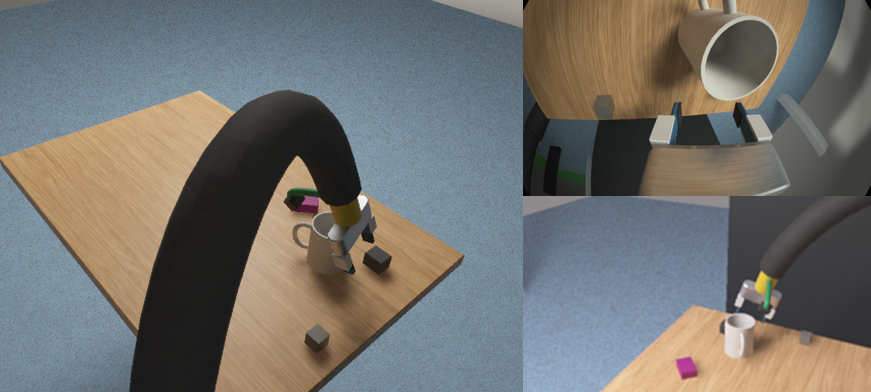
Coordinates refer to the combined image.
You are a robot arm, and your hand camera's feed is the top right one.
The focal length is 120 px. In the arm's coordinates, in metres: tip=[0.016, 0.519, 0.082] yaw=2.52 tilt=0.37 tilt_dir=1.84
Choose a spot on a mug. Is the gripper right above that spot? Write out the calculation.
Mug: at (731, 52)
Spot straight below the gripper: (692, 76)
Offset right in the picture ≈ 0.050 m
Offset up in the picture ≈ 0.051 m
Picture right, in the arm's axes = (cos(yaw), sin(yaw)) = (cos(2.52), sin(2.52)) = (-0.813, 0.582)
Picture up, in the arm's axes = (-sin(yaw), cos(yaw)) = (-0.582, -0.813)
Move = offset right × picture right + offset up × picture up = 0.050 × (-0.813, 0.582) + 0.051 × (-0.582, -0.813) = (-0.070, -0.012) m
Goal = tip + move = (0.016, 0.519) + (-0.070, -0.012) = (-0.054, 0.507) m
Length of the move = √((-0.070)² + (-0.012)²) = 0.071 m
Lined up (within 0.02 m)? 0.071 ≥ 0.02, so no
